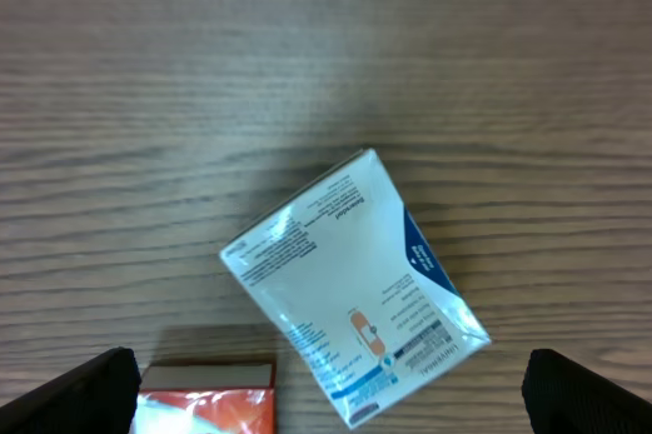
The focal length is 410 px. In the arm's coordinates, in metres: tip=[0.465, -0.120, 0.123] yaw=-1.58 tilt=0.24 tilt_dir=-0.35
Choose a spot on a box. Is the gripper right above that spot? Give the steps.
Box: at (333, 263)
Going straight down, the gripper lands at: (311, 266)
Gap right in the image ≈ 0.010 m
Gap up in the image ≈ 0.001 m
Image right, in the arm's axes = (cos(yaw), sin(yaw)) = (cos(-1.58), sin(-1.58)) = (-0.009, -1.000)
Image up, in the arm's axes = (-sin(yaw), cos(yaw)) = (1.000, -0.009)
Move = gap right × image right + gap up × image up = 0.010 × (-0.009, -1.000) + 0.001 × (1.000, -0.009) = (0.001, -0.010) m
New position = tip + move = (0.465, -0.120) + (0.001, -0.010) = (0.466, -0.130) m
Length of the move = √(0.001² + (-0.010)²) = 0.010 m
Lined up (within 0.02 m)? 0.010 < 0.02, so yes
